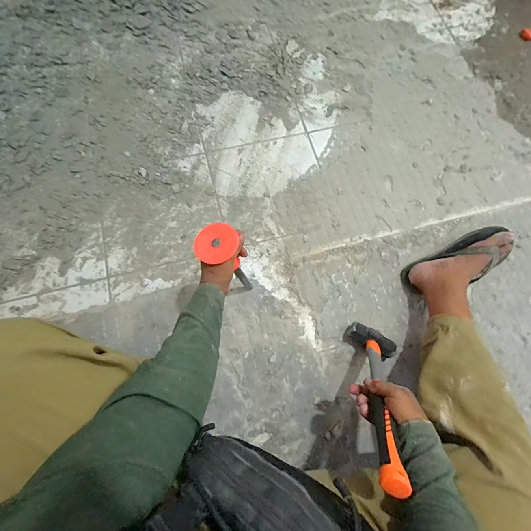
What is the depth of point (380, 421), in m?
0.501
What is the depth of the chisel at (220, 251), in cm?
61.4
